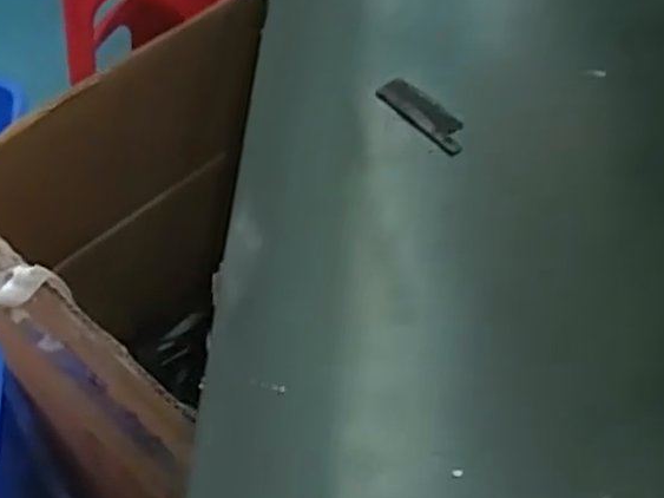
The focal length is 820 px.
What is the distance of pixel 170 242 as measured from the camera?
76.7cm

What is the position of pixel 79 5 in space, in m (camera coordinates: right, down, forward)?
(-0.342, -0.329, 1.108)

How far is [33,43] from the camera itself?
189.1 cm

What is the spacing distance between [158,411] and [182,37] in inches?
11.81

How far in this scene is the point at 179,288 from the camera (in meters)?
0.803

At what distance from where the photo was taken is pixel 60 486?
859mm

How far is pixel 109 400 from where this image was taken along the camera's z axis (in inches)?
19.72

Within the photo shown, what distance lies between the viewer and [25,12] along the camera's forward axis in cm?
186.4

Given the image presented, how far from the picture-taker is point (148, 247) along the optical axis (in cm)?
75.5

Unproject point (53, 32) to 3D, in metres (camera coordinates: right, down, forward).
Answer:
(-0.626, -0.485, 1.831)

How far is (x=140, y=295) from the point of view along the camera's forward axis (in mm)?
780

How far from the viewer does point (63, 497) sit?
0.863m

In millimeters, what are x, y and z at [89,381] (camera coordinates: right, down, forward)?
(-153, 83, 503)
